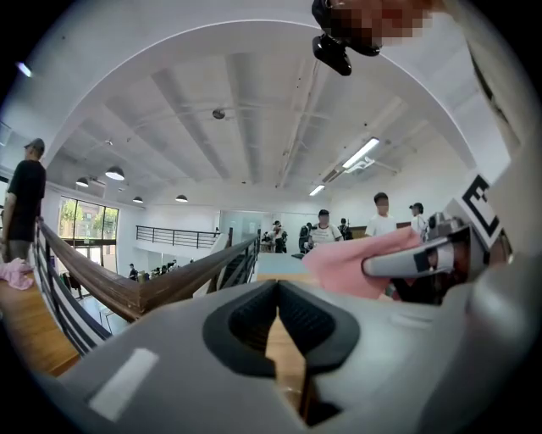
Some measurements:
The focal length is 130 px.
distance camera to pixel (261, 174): 5.26 m
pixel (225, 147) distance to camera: 3.70 m
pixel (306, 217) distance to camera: 5.90 m
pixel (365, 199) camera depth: 4.05 m
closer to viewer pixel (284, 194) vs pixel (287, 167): pixel (287, 167)
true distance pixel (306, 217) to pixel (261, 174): 2.84 m
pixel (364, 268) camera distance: 0.14 m
